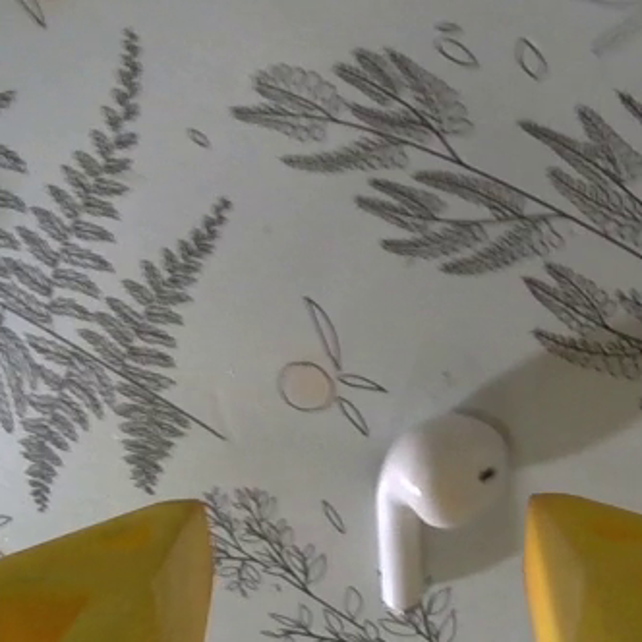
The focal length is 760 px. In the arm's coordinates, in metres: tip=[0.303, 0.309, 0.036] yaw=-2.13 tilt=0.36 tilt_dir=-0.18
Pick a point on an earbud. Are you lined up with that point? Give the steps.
Earbud: pixel (434, 486)
Going straight down, the gripper lands at: (385, 470)
Offset right in the image: about 0.008 m
Offset up in the image: about -0.001 m
Image right, in the arm's axes = (cos(yaw), sin(yaw)) = (cos(-2.13), sin(-2.13)) = (-0.531, -0.848)
Image up, in the arm's axes = (-sin(yaw), cos(yaw)) = (0.848, -0.531)
Move = offset right * image right + offset up * image up = 0.008 * (-0.531, -0.848) + (-0.001) * (0.848, -0.531) = (-0.005, -0.006) m
New position = tip + move = (0.303, 0.309) + (-0.005, -0.006) = (0.298, 0.303) m
Distance to move = sqrt((-0.005)^2 + (-0.006)^2) = 0.008 m
Lined up (within 0.02 m)? 0.008 < 0.02, so yes
